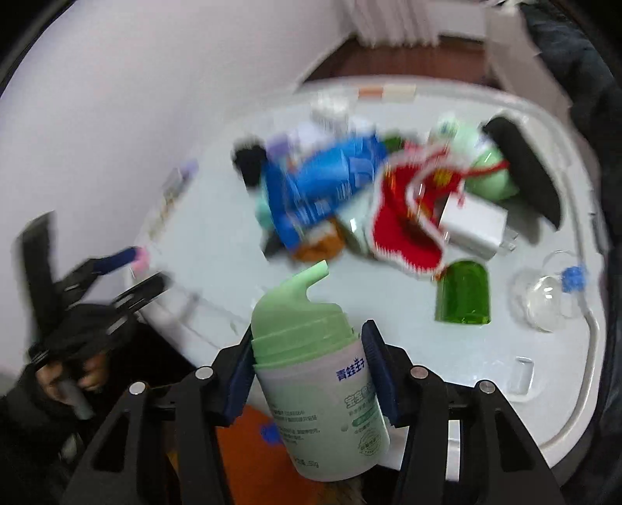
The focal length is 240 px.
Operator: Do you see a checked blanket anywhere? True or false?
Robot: false
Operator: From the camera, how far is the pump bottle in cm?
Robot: 8.0
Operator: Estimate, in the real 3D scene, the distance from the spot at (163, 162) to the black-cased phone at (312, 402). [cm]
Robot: no black-cased phone visible
